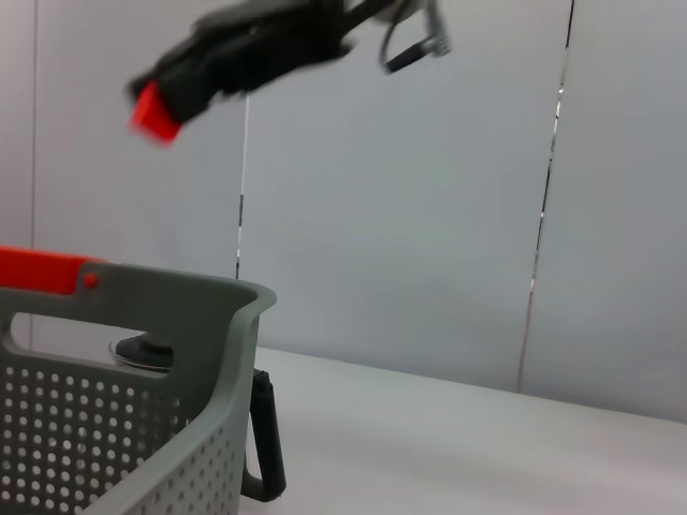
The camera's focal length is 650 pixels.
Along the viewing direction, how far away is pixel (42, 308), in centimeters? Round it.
39 centimeters
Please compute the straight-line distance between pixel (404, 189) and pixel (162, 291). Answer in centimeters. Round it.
49 centimeters
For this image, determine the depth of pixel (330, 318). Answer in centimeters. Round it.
86 centimeters
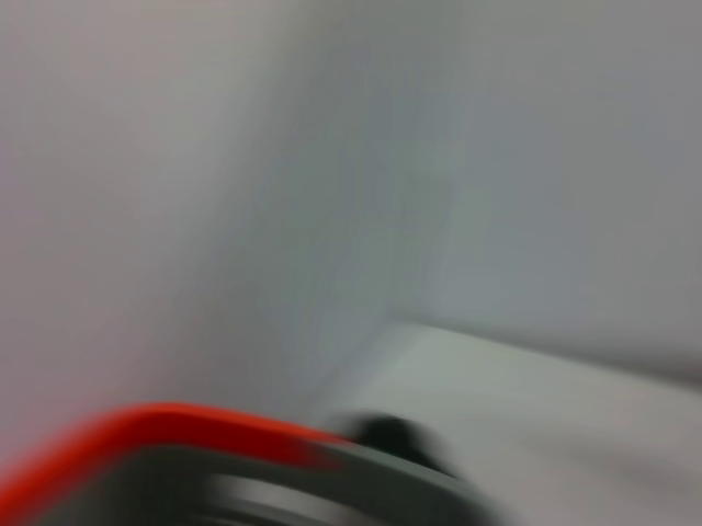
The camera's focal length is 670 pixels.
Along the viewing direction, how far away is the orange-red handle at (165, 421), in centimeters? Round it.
39 centimeters
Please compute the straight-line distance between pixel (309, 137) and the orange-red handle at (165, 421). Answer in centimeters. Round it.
28 centimeters
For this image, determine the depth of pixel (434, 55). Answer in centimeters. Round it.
74 centimeters
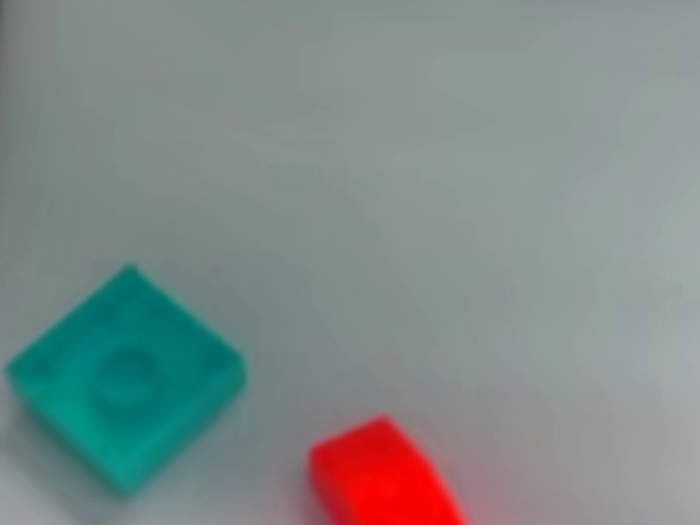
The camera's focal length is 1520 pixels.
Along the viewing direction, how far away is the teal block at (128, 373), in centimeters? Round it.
27 centimeters
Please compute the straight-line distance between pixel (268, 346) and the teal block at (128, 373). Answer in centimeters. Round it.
3 centimeters
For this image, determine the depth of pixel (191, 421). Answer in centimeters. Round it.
27 centimeters
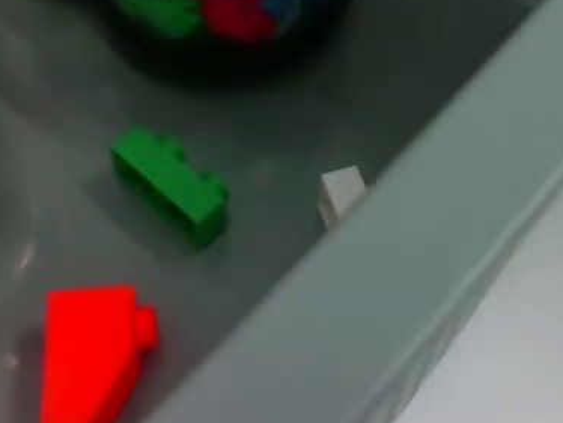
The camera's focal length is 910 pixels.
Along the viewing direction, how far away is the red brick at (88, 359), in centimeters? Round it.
19 centimeters
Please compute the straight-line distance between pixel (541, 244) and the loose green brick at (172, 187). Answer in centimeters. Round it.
10 centimeters
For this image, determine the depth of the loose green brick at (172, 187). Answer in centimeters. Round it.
21 centimeters
